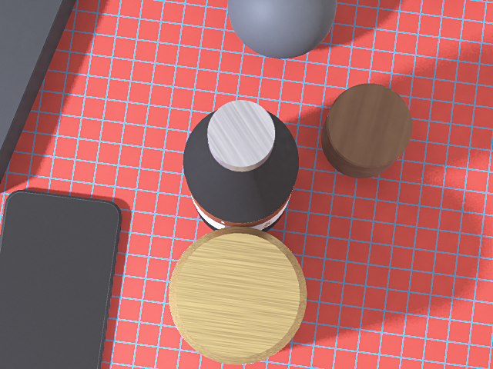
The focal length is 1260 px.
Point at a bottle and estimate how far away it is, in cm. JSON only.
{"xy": [240, 167], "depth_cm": 55.8}
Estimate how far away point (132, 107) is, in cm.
79.4
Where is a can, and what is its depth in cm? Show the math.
Location: (237, 295)
Edge pixels: (189, 246), (286, 344)
Apparent span = √((286 - 189)² + (344 - 246)²) = 138 px
True span ≈ 7.3 cm
Distance from the camera = focal length × true span / apparent span = 1260 × 7.3 / 138 = 66.7 cm
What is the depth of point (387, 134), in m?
0.738
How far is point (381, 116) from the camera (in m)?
0.739
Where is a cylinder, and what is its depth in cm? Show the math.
Location: (366, 131)
Edge pixels: (328, 115), (406, 147)
Apparent span = √((406 - 328)² + (147 - 115)²) = 84 px
True span ≈ 4.9 cm
Distance from the camera = focal length × true span / apparent span = 1260 × 4.9 / 84 = 73.5 cm
